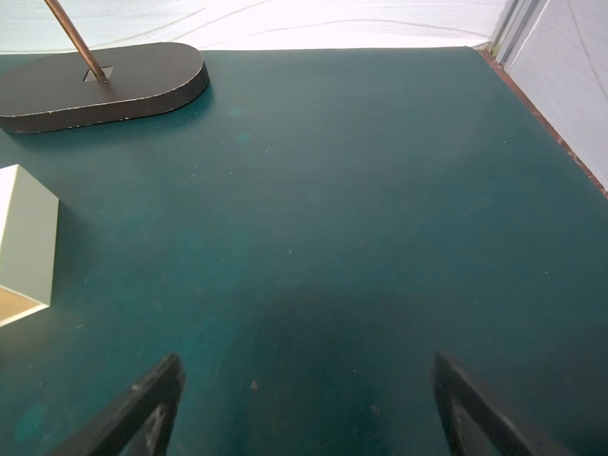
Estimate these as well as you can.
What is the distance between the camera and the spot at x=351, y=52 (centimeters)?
Looks like 38.3 centimeters.
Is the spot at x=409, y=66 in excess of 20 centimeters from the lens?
yep
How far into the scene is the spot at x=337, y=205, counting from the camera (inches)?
It's roughly 8.6 inches from the lens.
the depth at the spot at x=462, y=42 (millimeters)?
About 375 millimeters.
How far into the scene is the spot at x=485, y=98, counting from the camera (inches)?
Looks like 12.7 inches.
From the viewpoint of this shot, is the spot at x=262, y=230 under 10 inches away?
yep
